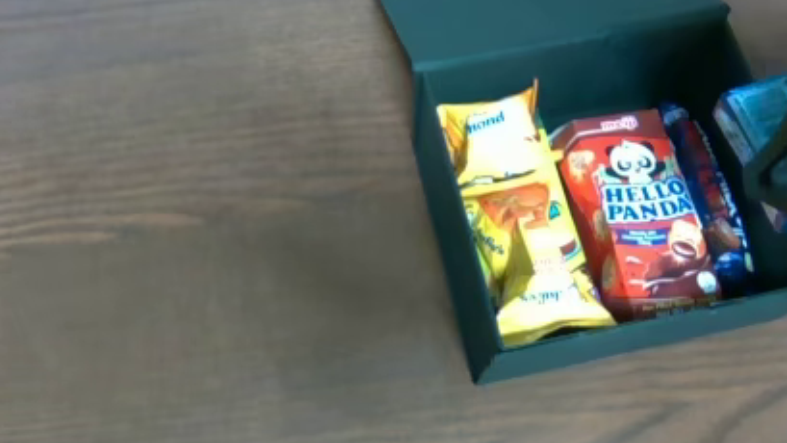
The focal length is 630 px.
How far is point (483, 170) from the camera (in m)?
0.376
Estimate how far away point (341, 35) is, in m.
0.477
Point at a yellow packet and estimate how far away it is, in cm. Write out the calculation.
Pixel: (499, 149)
Endpoints: (488, 103), (507, 178)
Apparent span = √((507 - 488)² + (178 - 103)²) = 77 px
Physical span ≈ 4.7 cm
Depth = focal length × physical span / apparent span = 630 × 4.7 / 77 = 38.5 cm
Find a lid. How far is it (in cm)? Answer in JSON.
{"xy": [468, 12], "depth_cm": 40.9}
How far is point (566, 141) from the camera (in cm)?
39.8
